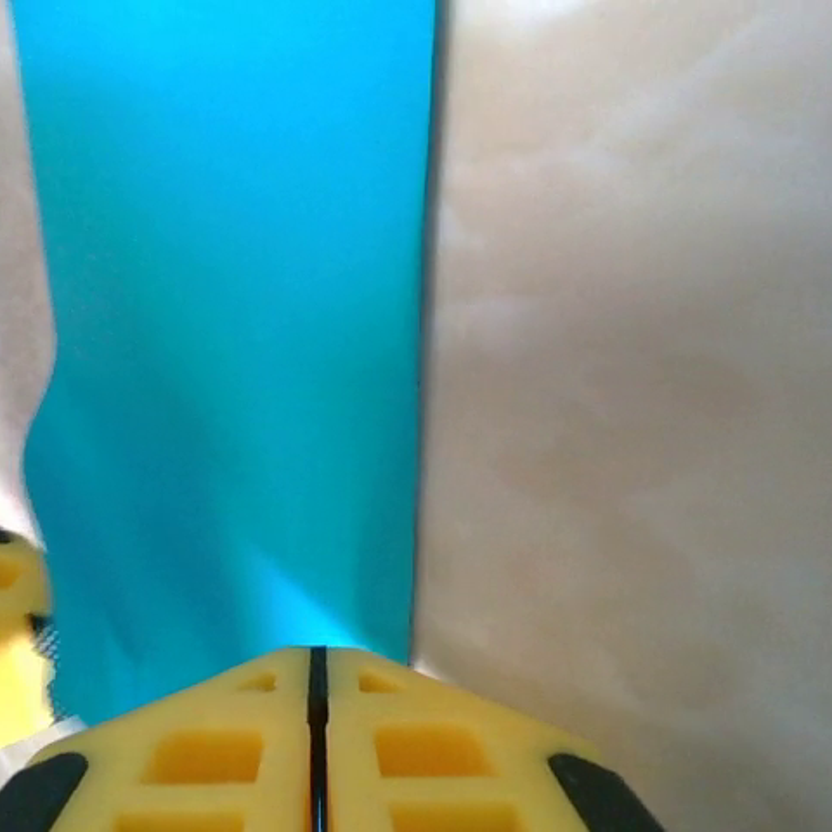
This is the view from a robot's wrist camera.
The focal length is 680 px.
Distance from the end of the fingers to the teal sheet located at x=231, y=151, please. [millimetres]
Answer:
74
